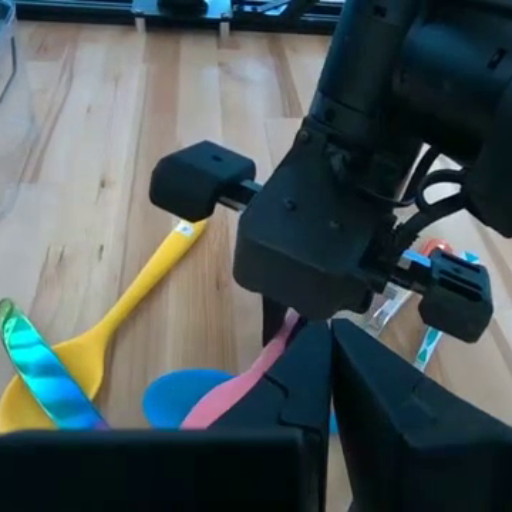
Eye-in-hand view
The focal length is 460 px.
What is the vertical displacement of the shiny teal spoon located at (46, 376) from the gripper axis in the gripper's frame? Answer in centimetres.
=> Down: 9 centimeters.
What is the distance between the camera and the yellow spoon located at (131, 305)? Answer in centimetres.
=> 30 centimeters.
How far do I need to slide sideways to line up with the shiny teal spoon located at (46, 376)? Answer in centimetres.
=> Left: 14 centimeters.
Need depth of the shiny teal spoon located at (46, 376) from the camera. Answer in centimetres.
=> 25 centimeters.
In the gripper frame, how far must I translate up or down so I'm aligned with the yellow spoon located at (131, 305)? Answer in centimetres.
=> Down: 7 centimeters.
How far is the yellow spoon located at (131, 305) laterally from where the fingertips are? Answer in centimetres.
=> Left: 11 centimeters.
